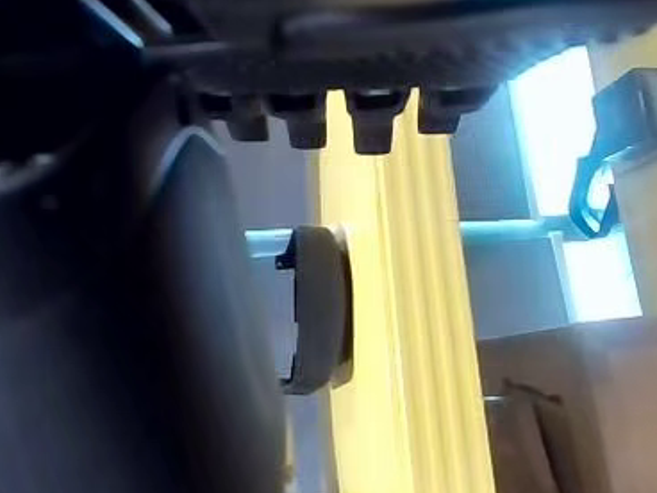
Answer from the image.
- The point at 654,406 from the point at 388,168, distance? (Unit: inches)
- ~15.4 inches
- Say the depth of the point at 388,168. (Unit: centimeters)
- I'd estimate 29.2 centimeters.
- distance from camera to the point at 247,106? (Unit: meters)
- Depth: 0.099 meters.
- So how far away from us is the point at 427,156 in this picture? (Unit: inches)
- The camera is 11.6 inches from the point at 427,156.
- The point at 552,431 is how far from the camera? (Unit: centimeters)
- Approximately 53.6 centimeters.
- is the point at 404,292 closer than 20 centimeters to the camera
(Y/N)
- N.
